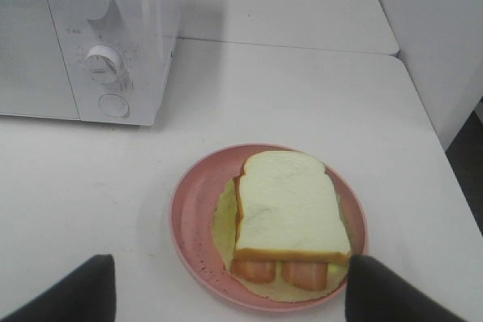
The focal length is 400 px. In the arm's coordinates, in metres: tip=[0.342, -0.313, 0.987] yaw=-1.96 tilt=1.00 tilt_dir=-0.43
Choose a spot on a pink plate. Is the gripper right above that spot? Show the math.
Pink plate: at (199, 187)
Going straight down, the gripper lands: below the picture
Error right in the picture ≈ -0.016 m
Error up in the picture ≈ 0.220 m
Picture right, in the arm's axes = (cos(yaw), sin(yaw)) = (cos(-1.96), sin(-1.96)) = (-0.379, -0.925)
Picture up, in the arm's axes = (-sin(yaw), cos(yaw)) = (0.925, -0.379)
Move = error right × picture right + error up × picture up = -0.016 × (-0.379, -0.925) + 0.220 × (0.925, -0.379) = (0.210, -0.069) m
New position = tip + move = (0.342, -0.313) + (0.210, -0.069) = (0.552, -0.382) m
Length of the move = √(0.210² + (-0.069)²) = 0.221 m
Lined up (within 0.02 m)? 0.221 ≥ 0.02, so no
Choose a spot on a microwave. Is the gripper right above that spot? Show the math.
Microwave: at (65, 59)
Going straight down, the gripper lands: below the picture
Error right in the picture ≈ -0.168 m
Error up in the picture ≈ 0.328 m
Picture right, in the arm's axes = (cos(yaw), sin(yaw)) = (cos(-1.96), sin(-1.96)) = (-0.379, -0.925)
Picture up, in the arm's axes = (-sin(yaw), cos(yaw)) = (0.925, -0.379)
Move = error right × picture right + error up × picture up = -0.168 × (-0.379, -0.925) + 0.328 × (0.925, -0.379) = (0.367, 0.031) m
New position = tip + move = (0.342, -0.313) + (0.367, 0.031) = (0.709, -0.282) m
Length of the move = √(0.367² + 0.031²) = 0.368 m
Lined up (within 0.02 m)? 0.368 ≥ 0.02, so no
